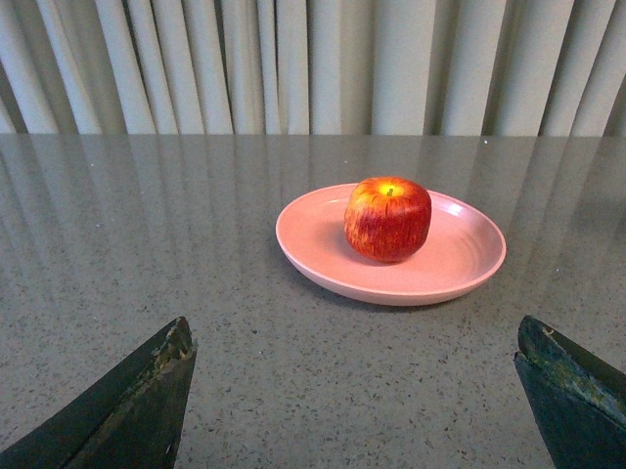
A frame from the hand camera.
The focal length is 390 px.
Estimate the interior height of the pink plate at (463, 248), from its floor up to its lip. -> Approximately 0.025 metres
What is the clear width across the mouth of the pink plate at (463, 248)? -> Approximately 0.183 metres
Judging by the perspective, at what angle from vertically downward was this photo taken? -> Approximately 62°
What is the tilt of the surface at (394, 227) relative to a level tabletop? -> Approximately 80°
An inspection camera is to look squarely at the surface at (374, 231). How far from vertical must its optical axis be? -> Approximately 87°
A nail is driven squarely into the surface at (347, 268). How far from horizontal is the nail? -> Approximately 87°
